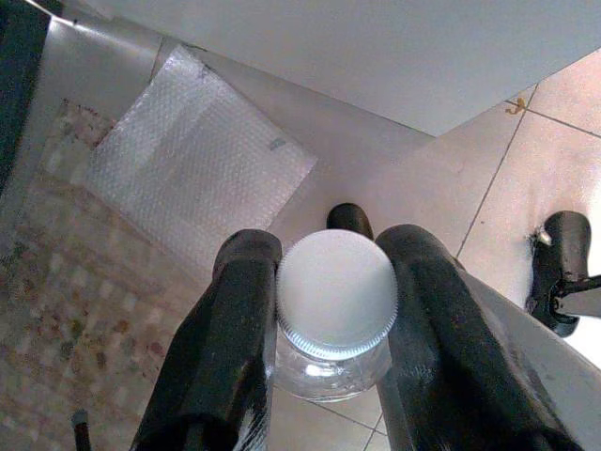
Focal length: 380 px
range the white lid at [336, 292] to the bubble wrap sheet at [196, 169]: 593 millimetres
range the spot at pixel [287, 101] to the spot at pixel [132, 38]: 293 millimetres
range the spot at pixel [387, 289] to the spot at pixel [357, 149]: 552 millimetres
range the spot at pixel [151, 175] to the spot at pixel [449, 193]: 494 millimetres
